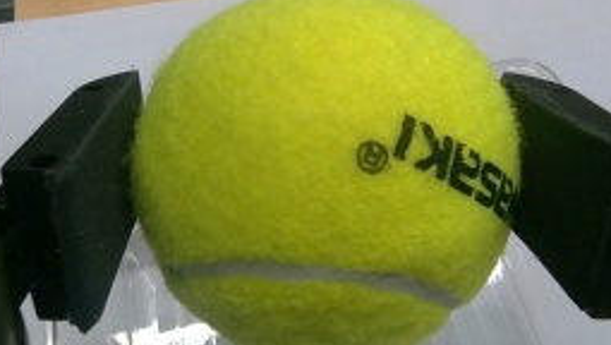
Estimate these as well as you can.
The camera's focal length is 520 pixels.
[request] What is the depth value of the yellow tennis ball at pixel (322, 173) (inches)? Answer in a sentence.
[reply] The yellow tennis ball at pixel (322, 173) lies at roughly 3.0 inches from the camera.
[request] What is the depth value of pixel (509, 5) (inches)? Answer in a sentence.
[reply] Pixel (509, 5) lies at roughly 11.4 inches from the camera.
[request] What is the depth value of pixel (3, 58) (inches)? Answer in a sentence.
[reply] Pixel (3, 58) lies at roughly 9.9 inches from the camera.
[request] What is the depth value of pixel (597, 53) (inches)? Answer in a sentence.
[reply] Pixel (597, 53) lies at roughly 10.9 inches from the camera.
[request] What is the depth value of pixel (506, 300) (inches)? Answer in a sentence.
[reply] Pixel (506, 300) lies at roughly 8.4 inches from the camera.
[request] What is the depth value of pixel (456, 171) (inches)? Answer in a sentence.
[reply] Pixel (456, 171) lies at roughly 3.3 inches from the camera.
